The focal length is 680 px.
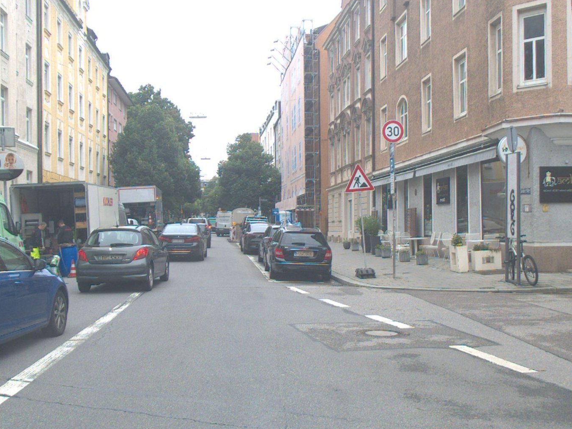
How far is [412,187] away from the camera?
2962 centimetres

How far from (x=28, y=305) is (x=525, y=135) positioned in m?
14.4

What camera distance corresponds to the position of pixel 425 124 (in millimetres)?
27853

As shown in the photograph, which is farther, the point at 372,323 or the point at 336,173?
the point at 336,173

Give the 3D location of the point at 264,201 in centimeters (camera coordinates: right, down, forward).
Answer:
(-249, -143, 7965)

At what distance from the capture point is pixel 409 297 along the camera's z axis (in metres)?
14.4

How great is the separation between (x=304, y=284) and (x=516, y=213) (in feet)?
18.9

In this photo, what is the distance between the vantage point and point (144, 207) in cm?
4792

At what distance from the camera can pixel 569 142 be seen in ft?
59.8

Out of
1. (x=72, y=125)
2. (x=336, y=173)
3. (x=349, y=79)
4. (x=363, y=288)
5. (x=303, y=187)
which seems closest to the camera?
(x=363, y=288)

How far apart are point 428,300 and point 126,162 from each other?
53392 millimetres

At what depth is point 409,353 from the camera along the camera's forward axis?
8.19 meters

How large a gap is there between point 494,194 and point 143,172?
146ft

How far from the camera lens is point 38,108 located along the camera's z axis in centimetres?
4195

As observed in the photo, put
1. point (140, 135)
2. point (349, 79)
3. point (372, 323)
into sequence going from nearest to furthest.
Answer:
point (372, 323), point (349, 79), point (140, 135)

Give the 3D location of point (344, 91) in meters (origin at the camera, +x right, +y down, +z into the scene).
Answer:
(3.83, -7.65, 44.66)

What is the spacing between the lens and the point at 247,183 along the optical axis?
7881 cm

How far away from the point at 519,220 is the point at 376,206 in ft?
66.1

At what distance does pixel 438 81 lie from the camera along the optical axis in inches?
1022

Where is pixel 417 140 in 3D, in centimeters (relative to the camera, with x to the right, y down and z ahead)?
(549, -293, 2866)

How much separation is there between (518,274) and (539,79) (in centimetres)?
532

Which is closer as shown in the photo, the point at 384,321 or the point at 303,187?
the point at 384,321

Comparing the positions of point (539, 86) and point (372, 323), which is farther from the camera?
point (539, 86)
